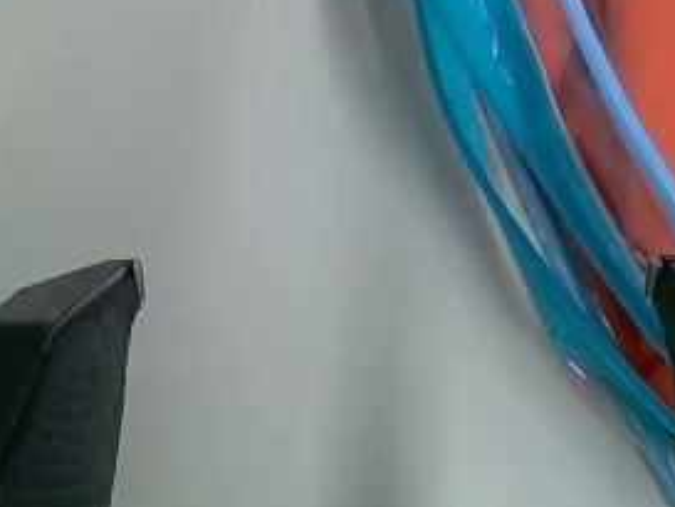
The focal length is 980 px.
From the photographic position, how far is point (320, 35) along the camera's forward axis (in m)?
0.21

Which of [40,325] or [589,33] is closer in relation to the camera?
[40,325]

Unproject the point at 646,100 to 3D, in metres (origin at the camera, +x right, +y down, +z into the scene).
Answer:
(0.059, -0.029, 0.186)

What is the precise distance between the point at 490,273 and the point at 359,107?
0.148 feet

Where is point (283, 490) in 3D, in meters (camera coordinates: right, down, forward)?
(-0.009, 0.039, 0.164)

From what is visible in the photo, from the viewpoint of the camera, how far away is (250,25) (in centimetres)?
21.1

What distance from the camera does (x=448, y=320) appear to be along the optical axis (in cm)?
18.4

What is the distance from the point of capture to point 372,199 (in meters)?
0.20

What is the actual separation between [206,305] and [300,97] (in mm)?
52

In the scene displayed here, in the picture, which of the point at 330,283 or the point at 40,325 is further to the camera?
the point at 330,283

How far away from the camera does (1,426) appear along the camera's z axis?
0.218ft

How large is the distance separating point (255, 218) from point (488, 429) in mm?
58

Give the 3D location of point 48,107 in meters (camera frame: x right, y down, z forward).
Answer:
(-0.058, -0.029, 0.194)

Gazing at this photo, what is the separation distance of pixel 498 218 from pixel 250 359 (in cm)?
5.4

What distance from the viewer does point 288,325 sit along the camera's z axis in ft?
0.59

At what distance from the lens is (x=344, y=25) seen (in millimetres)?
215

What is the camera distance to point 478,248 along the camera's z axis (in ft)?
0.63

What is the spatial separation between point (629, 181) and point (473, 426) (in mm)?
51

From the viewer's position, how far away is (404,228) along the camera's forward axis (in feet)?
0.63

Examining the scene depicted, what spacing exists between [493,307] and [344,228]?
0.03m
